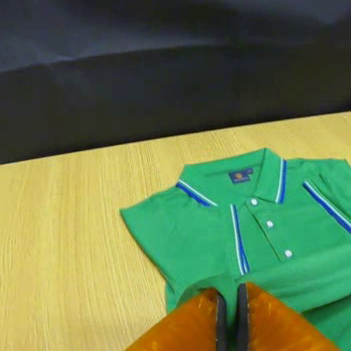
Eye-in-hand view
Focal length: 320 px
which of the point at (x=114, y=276) and the point at (x=137, y=169) does the camera see from farther away
[A] the point at (x=114, y=276)
[B] the point at (x=137, y=169)
[B] the point at (x=137, y=169)
I need to know: is the wooden table @ (x=31, y=276) nearer the camera than the point at (x=1, y=197) is?
[A] No
[B] Yes
[B] Yes
What's the camera depth reading for the point at (x=191, y=233)?
[A] 0.054 metres
[B] 0.370 metres
[C] 0.195 metres
[D] 0.103 metres
[B] 0.370 metres
distance from camera to the point at (x=30, y=134)?
[A] 0.284 metres
[B] 0.092 metres
[C] 0.501 metres
[D] 0.162 metres
[C] 0.501 metres
depth from camera for the point at (x=249, y=169)
[A] 0.461 metres
[B] 0.297 metres
[A] 0.461 metres
Quick one: depth of the point at (x=295, y=150)?
[A] 0.500 metres
[B] 0.983 metres
[C] 1.932 metres
[A] 0.500 metres
Using depth, how far is the point at (x=249, y=169) from the wooden table @ (x=31, y=276)?
[A] 0.340 metres
[B] 0.161 metres
[A] 0.340 metres
Estimate the distance that separates the point at (x=137, y=169) and the point at (x=191, y=233).
[A] 0.109 metres
[B] 0.245 metres
[C] 0.163 metres
[D] 0.368 metres
[C] 0.163 metres
